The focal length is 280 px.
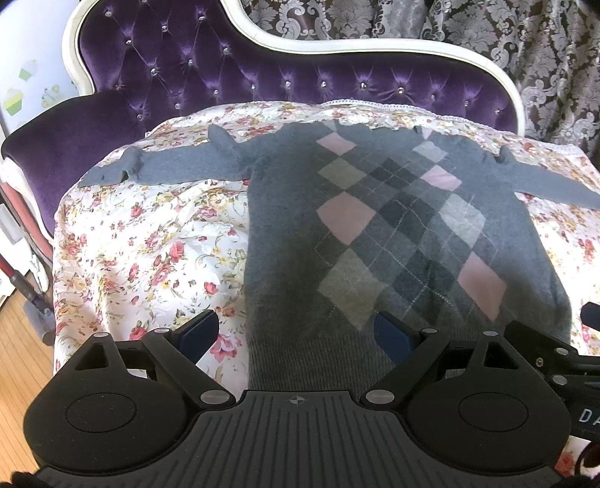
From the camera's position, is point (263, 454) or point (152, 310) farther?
point (152, 310)

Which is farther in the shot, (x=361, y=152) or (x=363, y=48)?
(x=363, y=48)

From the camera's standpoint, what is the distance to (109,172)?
413 millimetres

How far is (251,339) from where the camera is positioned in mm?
208

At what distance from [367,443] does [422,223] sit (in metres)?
0.267

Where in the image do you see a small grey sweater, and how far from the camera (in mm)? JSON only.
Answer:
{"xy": [375, 233], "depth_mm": 273}

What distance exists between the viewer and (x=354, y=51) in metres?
0.531

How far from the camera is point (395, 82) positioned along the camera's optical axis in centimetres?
54.0

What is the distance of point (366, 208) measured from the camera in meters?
0.295

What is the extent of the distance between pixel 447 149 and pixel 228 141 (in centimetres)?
36.0

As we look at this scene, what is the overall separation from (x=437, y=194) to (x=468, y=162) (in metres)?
0.156

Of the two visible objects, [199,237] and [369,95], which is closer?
[199,237]

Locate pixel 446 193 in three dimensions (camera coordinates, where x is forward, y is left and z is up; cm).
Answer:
(30.5, -18.6, 7.1)

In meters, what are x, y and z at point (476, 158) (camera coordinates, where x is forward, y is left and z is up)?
(0.391, -0.311, 0.160)

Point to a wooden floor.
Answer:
(19,357)

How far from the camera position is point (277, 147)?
409 millimetres

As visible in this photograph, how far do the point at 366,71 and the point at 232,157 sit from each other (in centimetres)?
42.0

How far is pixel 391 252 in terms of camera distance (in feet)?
0.839

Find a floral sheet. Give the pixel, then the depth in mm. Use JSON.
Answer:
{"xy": [150, 244], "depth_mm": 316}

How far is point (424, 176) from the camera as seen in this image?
1.147ft
